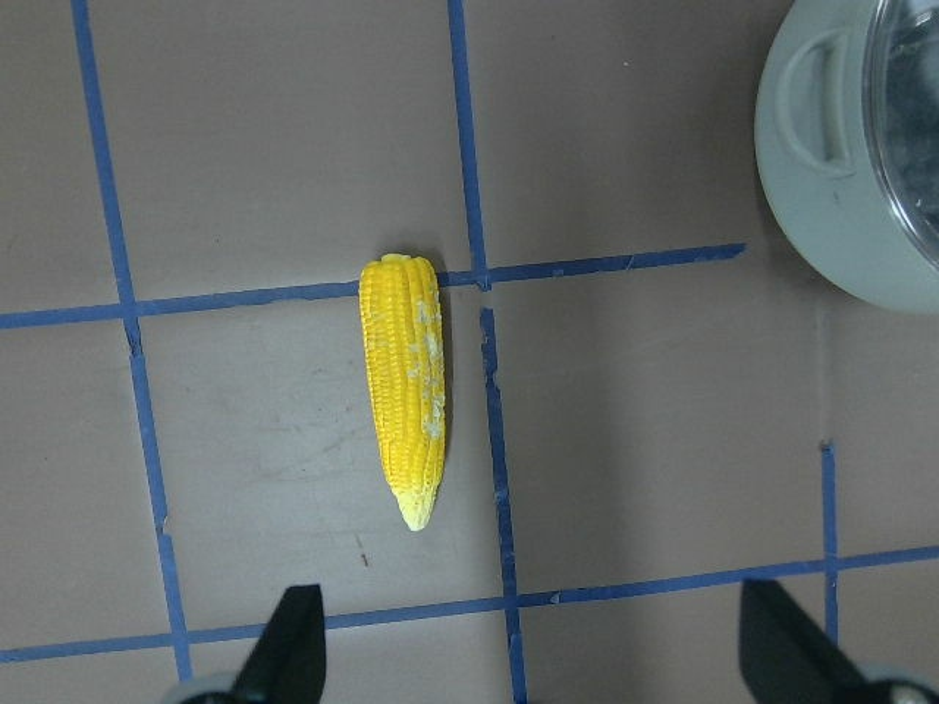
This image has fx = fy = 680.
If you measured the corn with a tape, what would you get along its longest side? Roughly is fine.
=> 0.19 metres
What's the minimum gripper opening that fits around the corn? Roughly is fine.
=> 0.05 metres
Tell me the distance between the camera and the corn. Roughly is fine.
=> 0.43 metres
